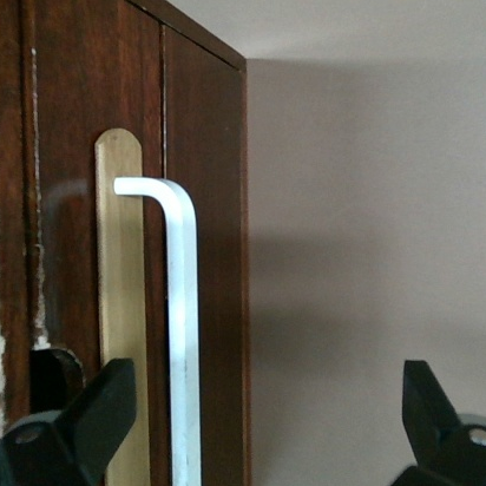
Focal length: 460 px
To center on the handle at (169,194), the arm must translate left.
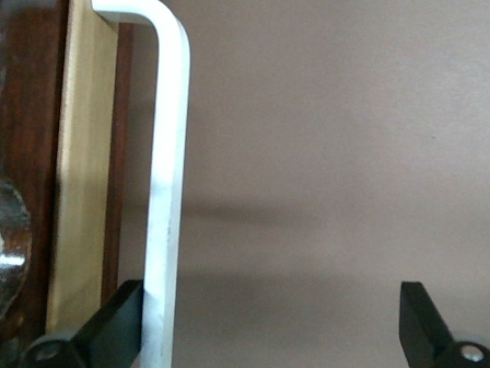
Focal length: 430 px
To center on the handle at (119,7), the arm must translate left.
